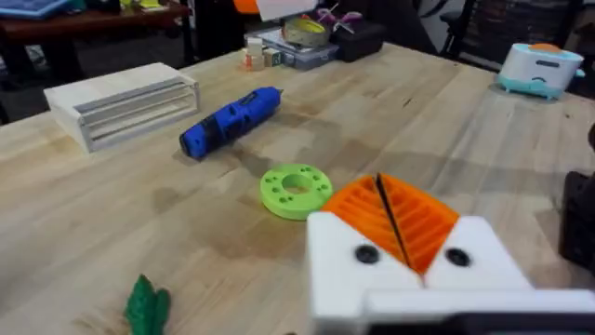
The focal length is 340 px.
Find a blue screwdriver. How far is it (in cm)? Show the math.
Location: (232, 121)
Edge pixels: (224, 106), (240, 135)
Span in pixels = sqrt((240 - 224)**2 + (135 - 106)**2) = 33 px
Physical span ~ 4.9 cm
Distance from the camera = focal length * physical span / span in pixels = 340 * 4.9 / 33 = 50.5 cm
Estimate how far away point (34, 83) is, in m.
2.417
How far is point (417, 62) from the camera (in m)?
0.853
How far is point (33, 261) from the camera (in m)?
0.321
